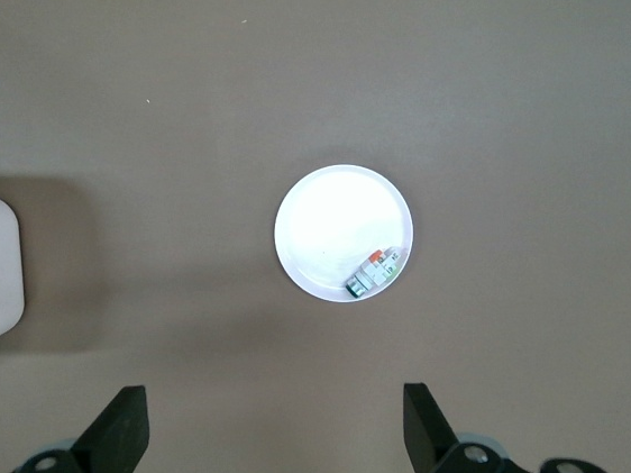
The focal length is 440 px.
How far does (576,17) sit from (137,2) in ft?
1.88

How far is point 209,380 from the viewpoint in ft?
2.05

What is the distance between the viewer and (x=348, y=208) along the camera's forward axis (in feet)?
1.94

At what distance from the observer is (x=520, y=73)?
22.52 inches

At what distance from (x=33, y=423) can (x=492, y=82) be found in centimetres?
81.5

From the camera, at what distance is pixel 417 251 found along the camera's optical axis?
23.62 inches

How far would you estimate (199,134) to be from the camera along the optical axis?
0.58 m

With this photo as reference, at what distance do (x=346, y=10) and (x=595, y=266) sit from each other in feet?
1.58

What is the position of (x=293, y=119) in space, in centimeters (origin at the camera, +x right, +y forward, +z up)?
(-3.0, 58.0, 15.6)

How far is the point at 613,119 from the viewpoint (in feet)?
1.90

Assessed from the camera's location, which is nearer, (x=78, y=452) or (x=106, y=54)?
(x=78, y=452)

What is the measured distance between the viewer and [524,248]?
0.60 meters

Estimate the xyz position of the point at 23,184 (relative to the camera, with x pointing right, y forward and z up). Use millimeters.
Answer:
(-409, 592, 72)

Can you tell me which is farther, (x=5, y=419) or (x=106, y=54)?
(x=5, y=419)

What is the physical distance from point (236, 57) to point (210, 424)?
0.52 metres

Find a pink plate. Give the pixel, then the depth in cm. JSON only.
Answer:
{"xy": [330, 226], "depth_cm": 59.3}

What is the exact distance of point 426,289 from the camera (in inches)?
23.87

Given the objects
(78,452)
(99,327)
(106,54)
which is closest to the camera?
(78,452)
